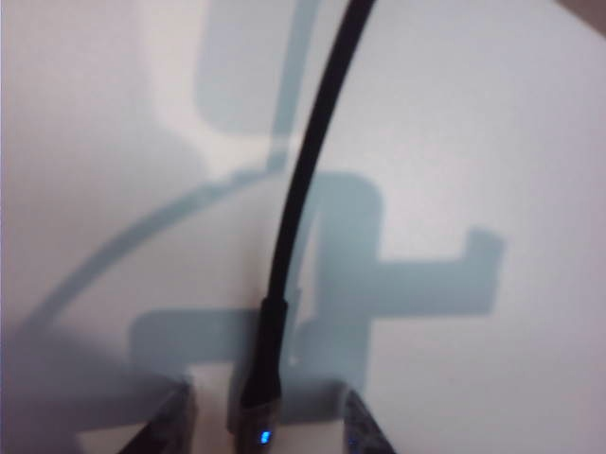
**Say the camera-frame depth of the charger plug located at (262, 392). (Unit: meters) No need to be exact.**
Approx. 0.09 meters

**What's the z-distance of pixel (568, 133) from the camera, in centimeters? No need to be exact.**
Approx. 9 centimeters

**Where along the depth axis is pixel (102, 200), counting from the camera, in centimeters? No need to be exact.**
Approx. 8 centimeters

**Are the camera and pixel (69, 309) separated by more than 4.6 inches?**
Nope

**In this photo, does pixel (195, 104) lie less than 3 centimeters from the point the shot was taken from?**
Nope

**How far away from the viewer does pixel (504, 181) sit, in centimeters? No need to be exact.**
Approx. 9 centimeters

